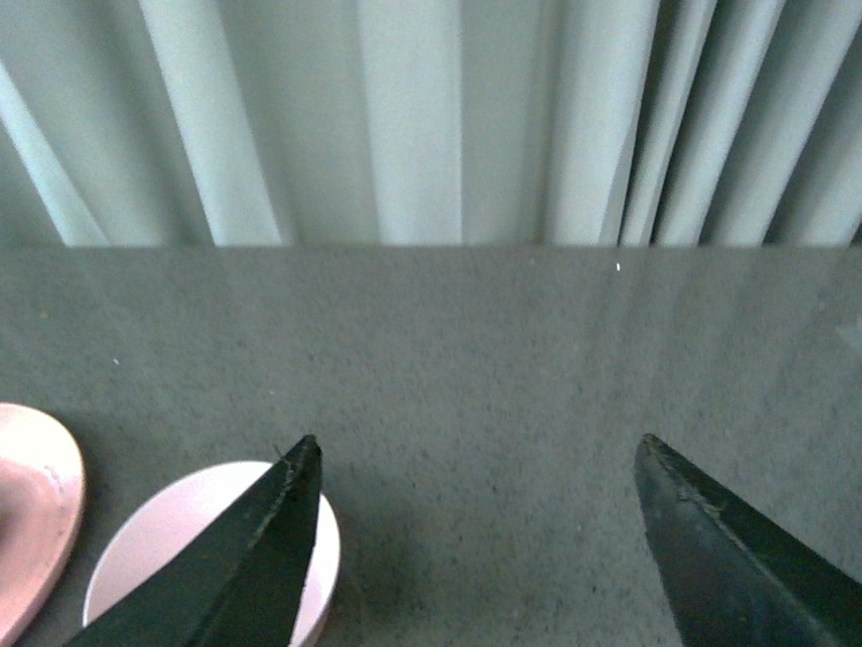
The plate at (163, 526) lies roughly 26.1cm from the fingertips.
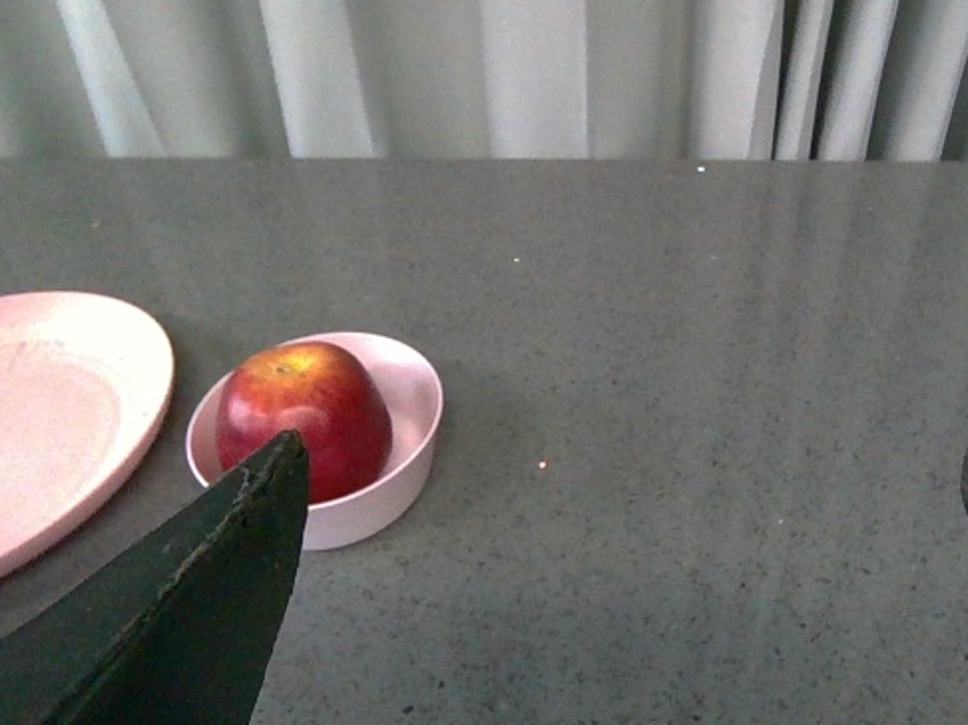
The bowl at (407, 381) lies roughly 34.1cm from the fingertips.
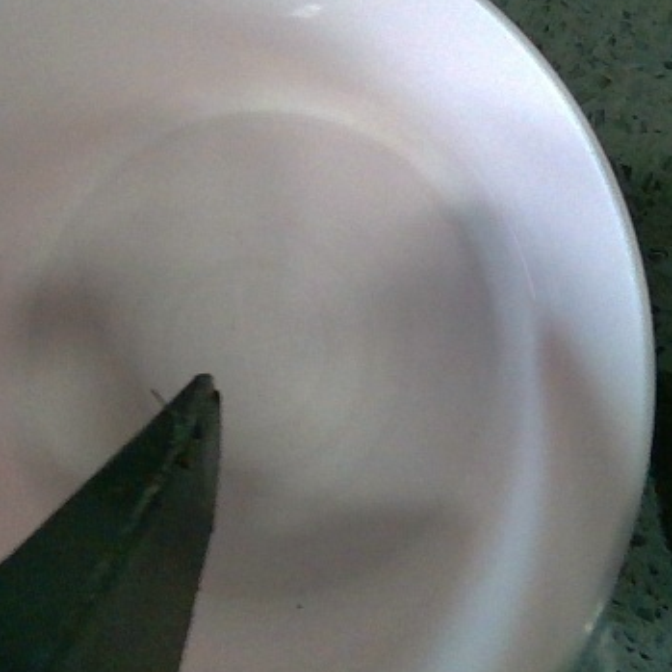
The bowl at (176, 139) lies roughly 6.8cm from the fingertips.
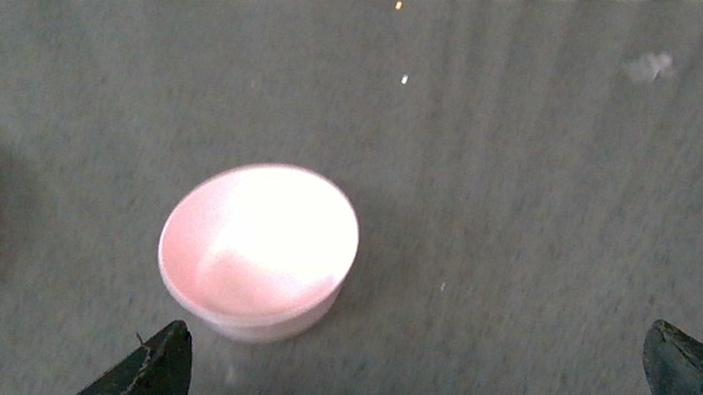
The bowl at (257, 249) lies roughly 29.4cm from the fingertips.
